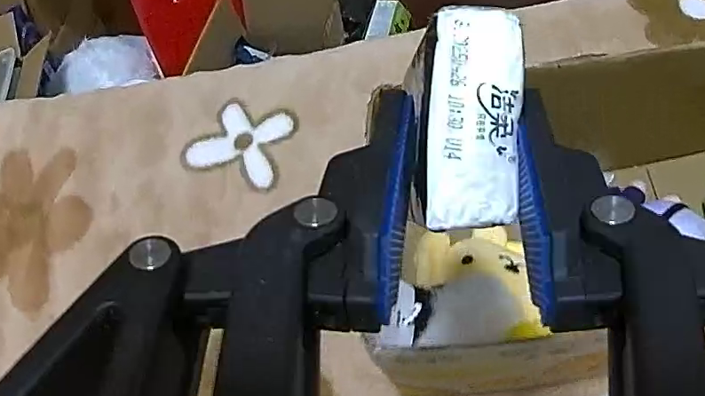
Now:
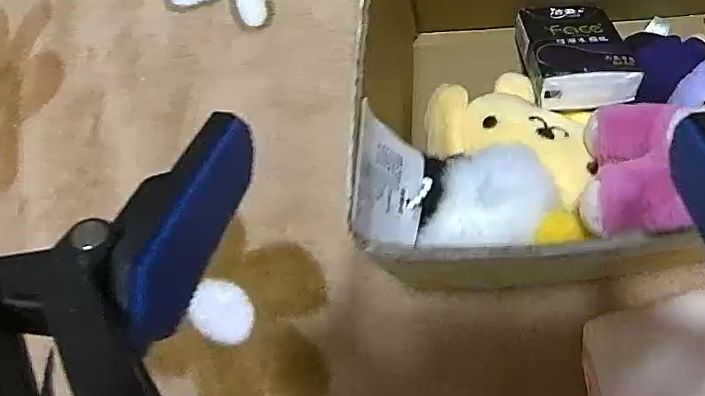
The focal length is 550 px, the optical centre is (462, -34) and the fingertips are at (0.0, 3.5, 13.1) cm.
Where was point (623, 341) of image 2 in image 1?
out of view
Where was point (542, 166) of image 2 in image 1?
[510, 291]
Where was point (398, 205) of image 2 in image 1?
[395, 321]
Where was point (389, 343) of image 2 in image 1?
out of view
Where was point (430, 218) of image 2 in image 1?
[422, 331]
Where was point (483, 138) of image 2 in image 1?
[461, 272]
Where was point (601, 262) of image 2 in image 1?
[559, 360]
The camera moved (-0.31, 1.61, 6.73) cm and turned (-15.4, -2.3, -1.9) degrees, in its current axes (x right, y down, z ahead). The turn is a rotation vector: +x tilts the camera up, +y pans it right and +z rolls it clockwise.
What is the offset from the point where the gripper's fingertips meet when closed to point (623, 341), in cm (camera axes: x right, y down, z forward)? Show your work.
In image 1: out of view, so can't triangulate
Depth by eye ≈ 15.9 cm
Right of the camera ≈ 5.9 cm
Down from the camera ≈ 13.6 cm
From the fingertips = (right, down, depth) − fingertips = (5.9, 13.6, 15.9) − (0.0, 3.5, 13.1) = (5.9, 10.1, 2.8) cm
Between the fingers? no
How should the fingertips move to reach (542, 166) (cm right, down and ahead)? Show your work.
In image 1: (510, 291)
Lens distortion: too large to triangulate
Depth by eye ≈ 18.5 cm
Right of the camera ≈ 2.9 cm
Down from the camera ≈ 7.1 cm
From the fingertips = (right, down, depth) − fingertips = (2.9, 7.1, 18.5) − (0.0, 3.5, 13.1) = (2.9, 3.6, 5.4) cm
Between the fingers? no
